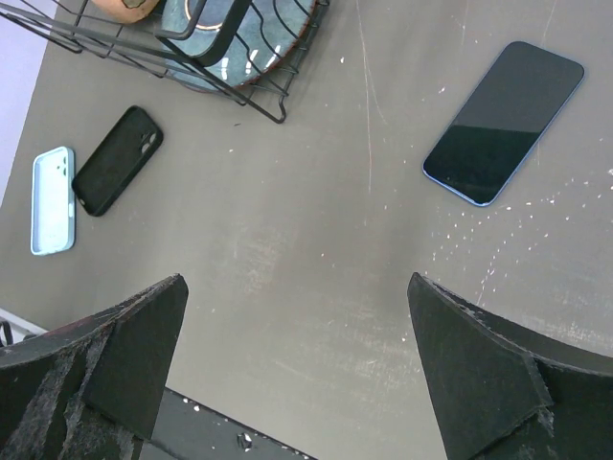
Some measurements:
Find the distance between the soft-looking black case seen at (x=117, y=159) and the phone seen at (x=505, y=122).
A: 18 inches
B: 11 inches
C: 30 inches
=> A
In this picture, how far from the camera is the pale blue case seen at (x=52, y=199)?
A: 21 inches
B: 36 inches
C: 12 inches
=> A
is the soft-looking black case seen at (x=117, y=159) closer than 10 inches to the camera
A: Yes
B: No
=> B
How far apart are the table seen at (x=286, y=192) and the pale blue case seen at (x=52, y=199) in real space, point to point?
A: 7 inches
B: 15 inches
=> B
